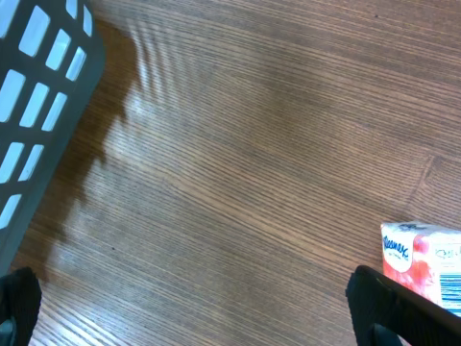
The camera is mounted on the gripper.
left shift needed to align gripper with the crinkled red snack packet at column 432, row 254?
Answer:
no
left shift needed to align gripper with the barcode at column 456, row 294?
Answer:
no
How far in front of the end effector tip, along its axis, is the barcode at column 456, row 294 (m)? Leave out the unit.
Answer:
0.045
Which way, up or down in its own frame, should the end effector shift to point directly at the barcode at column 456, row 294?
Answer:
down
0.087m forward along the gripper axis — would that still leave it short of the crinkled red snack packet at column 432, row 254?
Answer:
no
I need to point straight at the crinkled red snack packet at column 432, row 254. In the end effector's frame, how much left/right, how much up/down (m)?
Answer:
right 0.126 and down 0.037
